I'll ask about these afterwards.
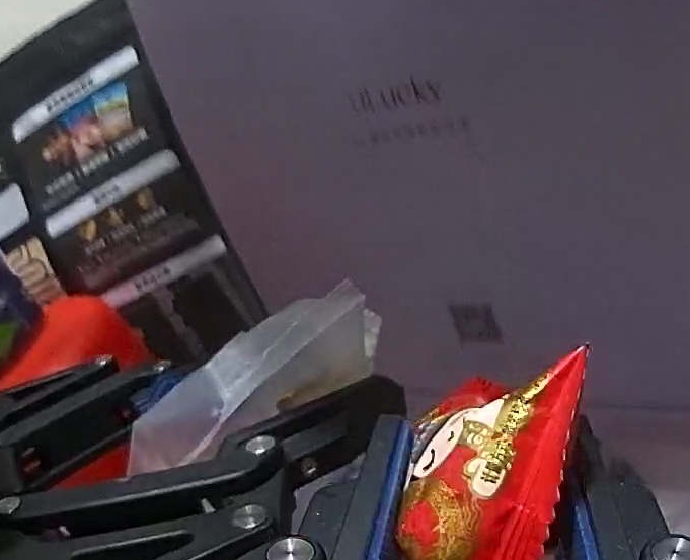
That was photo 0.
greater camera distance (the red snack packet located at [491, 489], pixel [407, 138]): pixel [407, 138]
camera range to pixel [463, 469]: 9.2 cm
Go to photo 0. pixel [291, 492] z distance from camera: 12.9 cm
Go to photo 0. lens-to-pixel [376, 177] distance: 21.0 cm
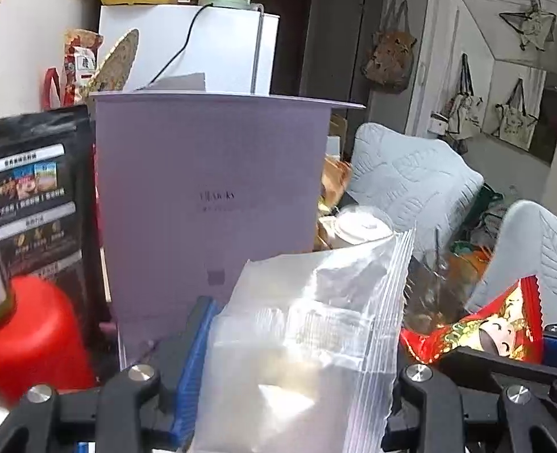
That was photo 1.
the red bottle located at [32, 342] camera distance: 17.8 cm
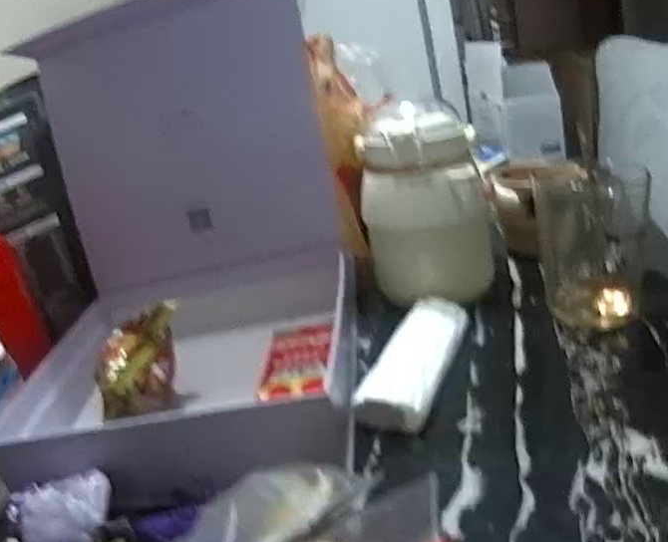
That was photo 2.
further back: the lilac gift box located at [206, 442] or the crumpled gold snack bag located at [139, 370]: the crumpled gold snack bag
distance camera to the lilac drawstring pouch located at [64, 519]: 28.2 cm
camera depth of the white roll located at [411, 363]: 37.9 cm
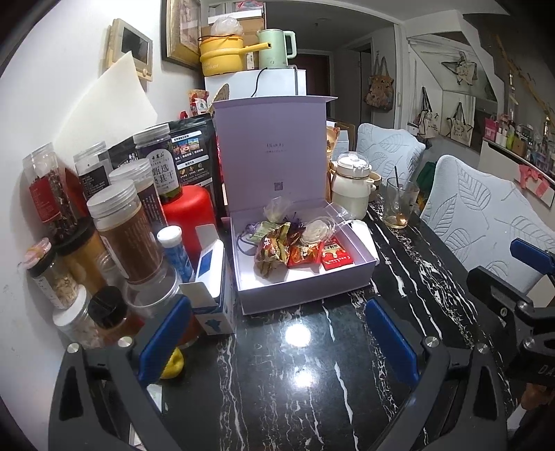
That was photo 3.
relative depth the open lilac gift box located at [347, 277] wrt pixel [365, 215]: -21.6 cm
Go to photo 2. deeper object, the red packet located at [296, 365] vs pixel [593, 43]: pixel [593, 43]
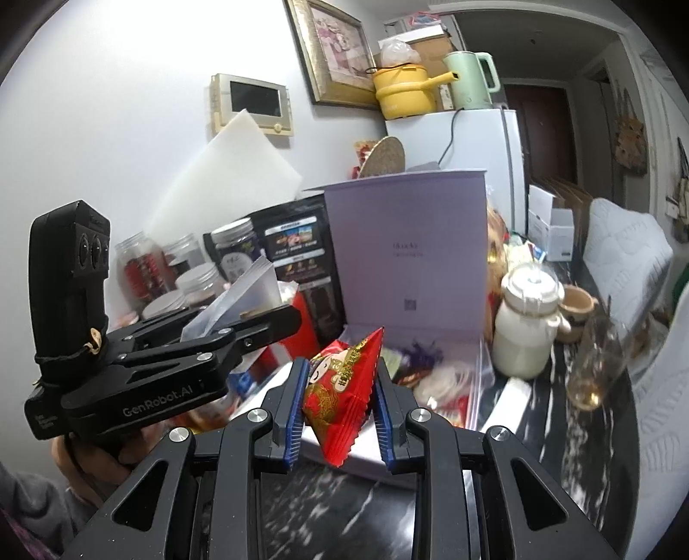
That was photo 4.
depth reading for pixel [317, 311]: 45.4 cm
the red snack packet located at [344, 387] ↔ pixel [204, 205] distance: 47.2 cm
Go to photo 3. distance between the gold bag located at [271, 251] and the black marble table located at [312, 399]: 22.9 cm
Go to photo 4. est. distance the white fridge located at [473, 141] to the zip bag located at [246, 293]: 95.6 cm
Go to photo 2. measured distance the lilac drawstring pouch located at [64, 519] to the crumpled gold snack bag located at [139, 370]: 11.8 cm
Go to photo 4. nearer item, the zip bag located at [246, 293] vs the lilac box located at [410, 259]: the zip bag
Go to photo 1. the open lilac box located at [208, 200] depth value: 32.0 cm
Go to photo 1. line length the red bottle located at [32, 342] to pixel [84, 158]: 17.4 cm
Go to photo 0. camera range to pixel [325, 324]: 15.5 cm
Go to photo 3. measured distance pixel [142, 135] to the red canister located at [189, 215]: 14.0 cm
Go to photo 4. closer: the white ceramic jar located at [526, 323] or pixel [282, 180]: the white ceramic jar located at [526, 323]
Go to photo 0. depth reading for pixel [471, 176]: 18.9 cm
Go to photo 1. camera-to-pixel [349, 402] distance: 7.6 cm
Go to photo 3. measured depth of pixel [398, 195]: 42.8 cm
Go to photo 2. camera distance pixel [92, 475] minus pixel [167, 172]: -18.1 cm
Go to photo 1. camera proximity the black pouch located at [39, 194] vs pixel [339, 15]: the black pouch located at [39, 194]
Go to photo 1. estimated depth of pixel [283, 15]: 332.8 cm
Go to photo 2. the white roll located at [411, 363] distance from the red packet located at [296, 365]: 8.4 cm
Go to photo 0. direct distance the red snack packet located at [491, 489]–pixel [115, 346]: 22.1 cm
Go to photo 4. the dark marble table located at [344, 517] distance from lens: 21.6 cm
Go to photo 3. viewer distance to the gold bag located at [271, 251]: 33.9 cm
